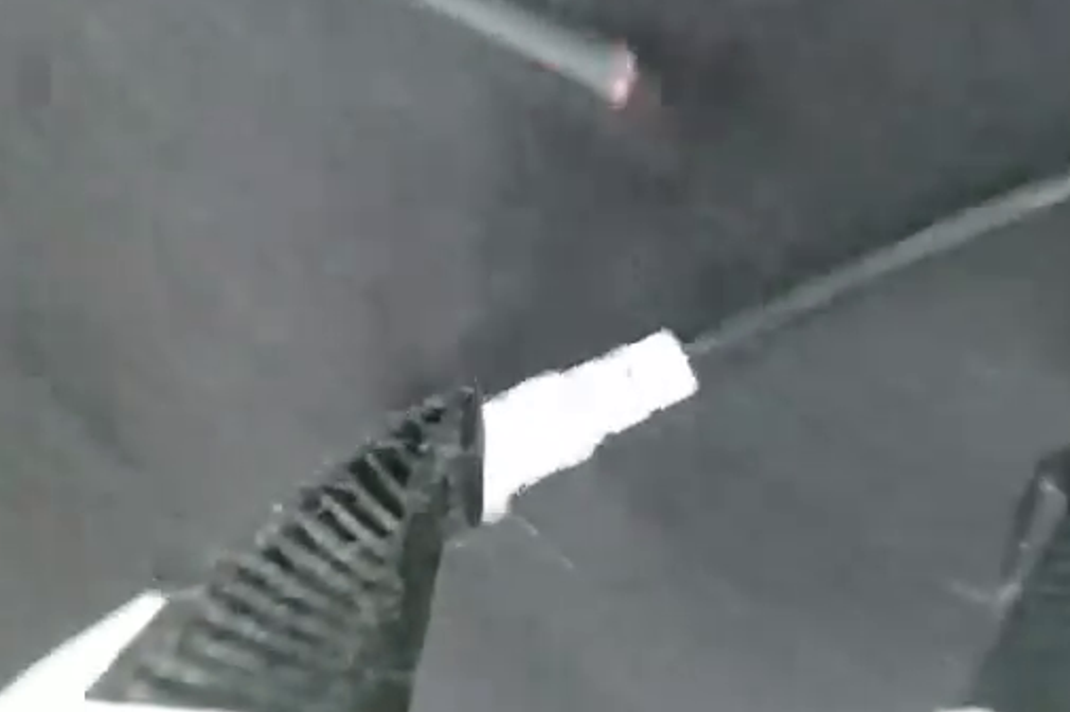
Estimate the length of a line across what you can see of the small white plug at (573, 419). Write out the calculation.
Physical size: about 1.4 cm
Edge pixels: (544, 373), (594, 451)
Size in the image = sqrt((594 - 544)^2 + (451 - 373)^2) = 93 px
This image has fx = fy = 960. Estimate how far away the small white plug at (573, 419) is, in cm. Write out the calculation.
Distance from the camera = focal length * physical size / size in the image = 960 * 1.4 / 93 = 14.5 cm
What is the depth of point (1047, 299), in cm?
12.1
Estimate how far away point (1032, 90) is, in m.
0.111
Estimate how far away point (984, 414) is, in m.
0.128
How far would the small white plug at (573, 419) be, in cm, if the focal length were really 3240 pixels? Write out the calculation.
Distance from the camera = focal length * physical size / size in the image = 3240 * 1.4 / 93 = 48.8 cm
